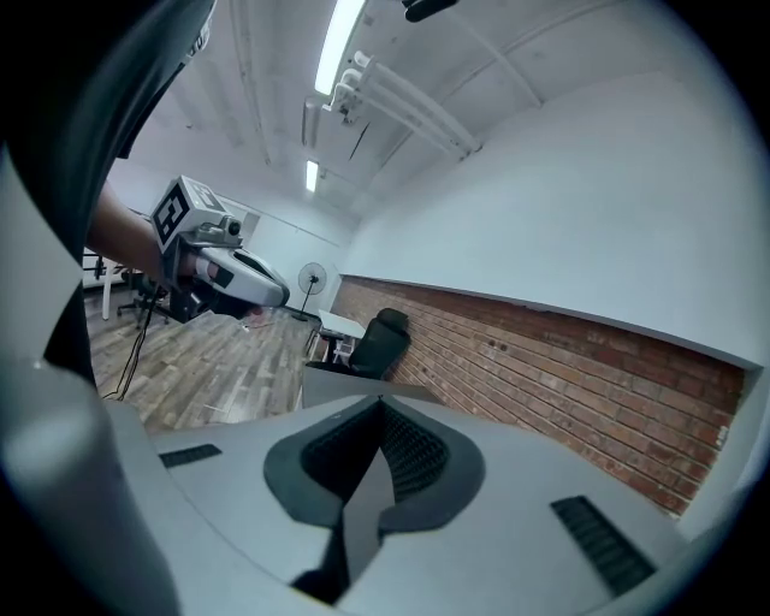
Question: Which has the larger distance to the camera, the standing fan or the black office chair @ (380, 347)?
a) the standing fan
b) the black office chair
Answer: a) the standing fan

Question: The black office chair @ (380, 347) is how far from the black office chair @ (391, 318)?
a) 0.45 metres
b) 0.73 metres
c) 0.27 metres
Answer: c) 0.27 metres

